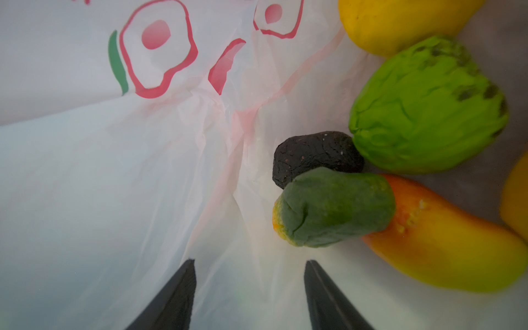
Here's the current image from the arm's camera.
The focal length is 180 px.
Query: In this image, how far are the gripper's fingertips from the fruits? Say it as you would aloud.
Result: eleven centimetres
